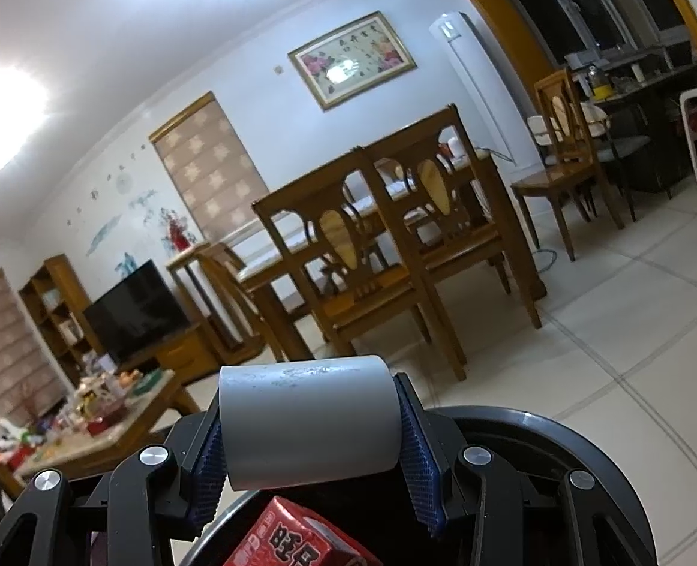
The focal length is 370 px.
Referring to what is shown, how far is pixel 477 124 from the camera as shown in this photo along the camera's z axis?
3.173 metres

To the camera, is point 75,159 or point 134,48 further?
point 75,159

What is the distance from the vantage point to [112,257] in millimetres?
3597

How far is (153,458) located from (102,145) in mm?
4398

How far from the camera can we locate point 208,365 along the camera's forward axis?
3.239 m

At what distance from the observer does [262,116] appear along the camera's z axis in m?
3.224

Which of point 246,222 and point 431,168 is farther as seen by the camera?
point 246,222

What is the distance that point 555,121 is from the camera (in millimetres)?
2066

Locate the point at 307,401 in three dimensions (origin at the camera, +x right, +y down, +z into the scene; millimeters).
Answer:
(-11, 34, 103)

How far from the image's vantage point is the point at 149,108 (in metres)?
3.159

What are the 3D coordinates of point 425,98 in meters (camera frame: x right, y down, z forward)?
(0.756, -1.729, 3.147)

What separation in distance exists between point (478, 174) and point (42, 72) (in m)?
2.929

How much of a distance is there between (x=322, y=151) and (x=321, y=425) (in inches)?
136.47

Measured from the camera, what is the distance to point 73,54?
176.1 cm

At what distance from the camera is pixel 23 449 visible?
2156mm

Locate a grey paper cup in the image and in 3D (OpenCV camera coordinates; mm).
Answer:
(308,424), at (-11, 40, 99)

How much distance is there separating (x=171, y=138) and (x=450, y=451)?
3.962 m

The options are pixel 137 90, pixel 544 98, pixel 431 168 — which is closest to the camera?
pixel 431 168
